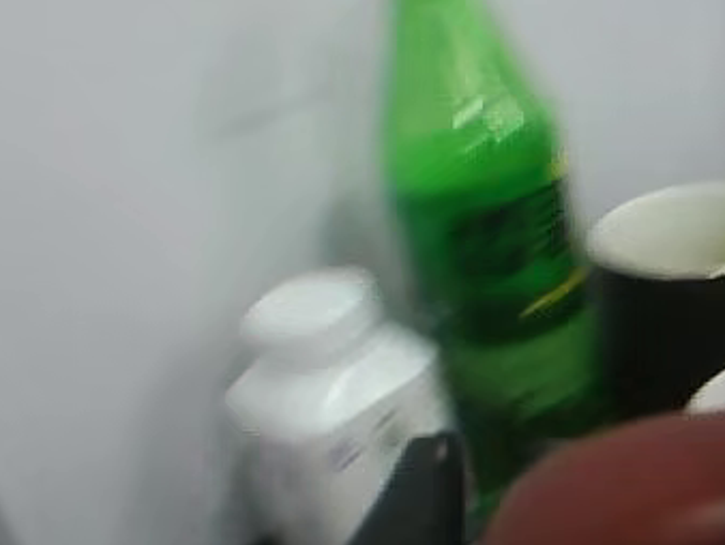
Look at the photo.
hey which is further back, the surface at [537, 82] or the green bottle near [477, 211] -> The surface at [537, 82].
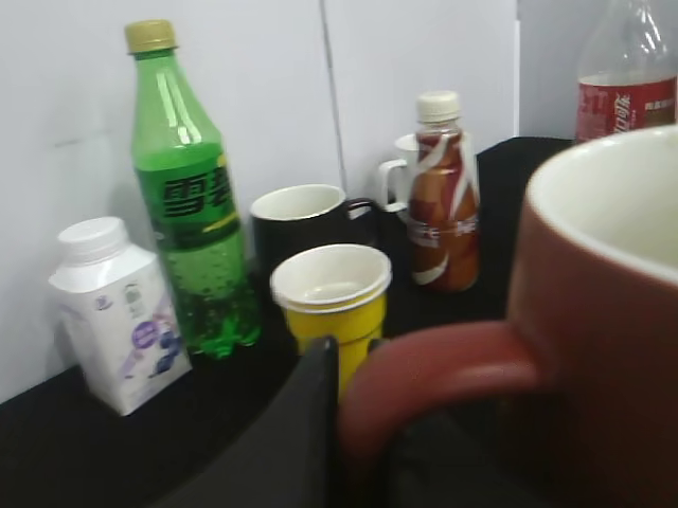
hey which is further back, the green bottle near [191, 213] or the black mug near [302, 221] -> The black mug.
